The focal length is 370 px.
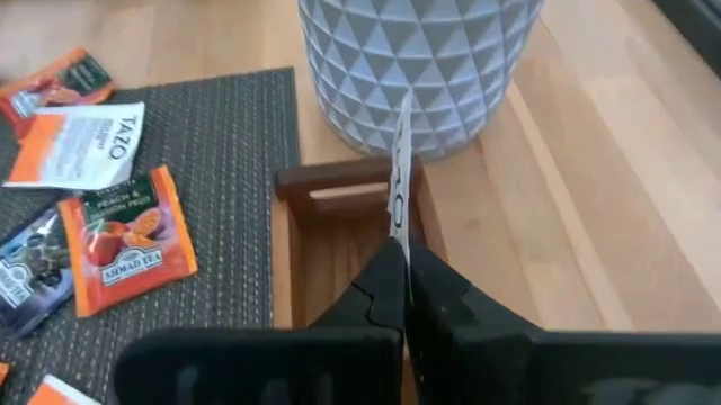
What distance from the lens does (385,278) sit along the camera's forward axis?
0.08 metres

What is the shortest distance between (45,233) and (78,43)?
0.608 ft

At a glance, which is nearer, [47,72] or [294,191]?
[294,191]

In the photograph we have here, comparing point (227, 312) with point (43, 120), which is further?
point (43, 120)

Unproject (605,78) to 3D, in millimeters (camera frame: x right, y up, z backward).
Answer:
(185, 94, -272)

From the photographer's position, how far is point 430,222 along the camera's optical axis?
0.17m

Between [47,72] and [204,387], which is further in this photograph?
[47,72]

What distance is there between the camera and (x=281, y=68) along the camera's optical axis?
0.29m

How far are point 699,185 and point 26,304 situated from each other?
1.325ft

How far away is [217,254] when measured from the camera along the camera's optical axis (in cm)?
21.6

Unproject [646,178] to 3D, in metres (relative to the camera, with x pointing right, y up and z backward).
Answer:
(0.182, 0.015, -0.230)

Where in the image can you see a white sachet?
(397, 169)

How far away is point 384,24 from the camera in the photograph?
15.1 centimetres

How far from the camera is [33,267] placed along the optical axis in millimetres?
213

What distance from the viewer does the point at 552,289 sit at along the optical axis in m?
0.20

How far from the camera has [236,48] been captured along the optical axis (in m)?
0.30

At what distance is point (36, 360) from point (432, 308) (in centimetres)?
22.6

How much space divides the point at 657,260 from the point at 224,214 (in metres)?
0.26
